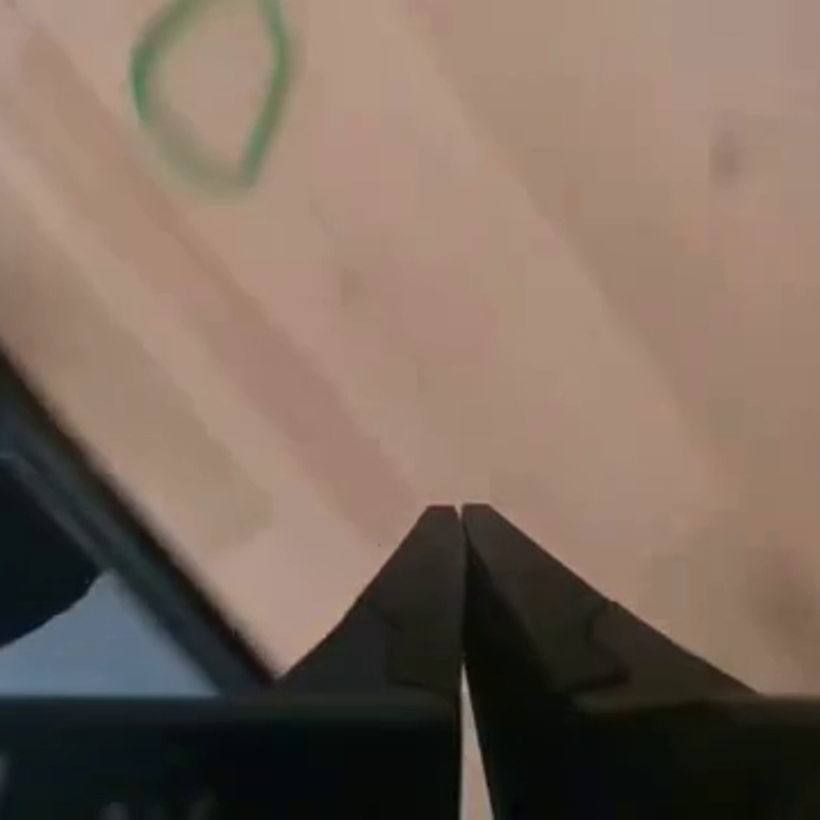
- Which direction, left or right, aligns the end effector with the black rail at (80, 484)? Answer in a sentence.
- To reach the black rail at (80, 484), the hand has to go left.
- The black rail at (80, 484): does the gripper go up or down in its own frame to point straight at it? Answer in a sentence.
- For pointing at the black rail at (80, 484), the required vertical shift in the gripper's frame is down.
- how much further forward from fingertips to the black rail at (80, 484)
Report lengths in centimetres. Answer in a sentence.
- Measured along the approach axis, the fingertips are short of the black rail at (80, 484) by 15.9 cm.
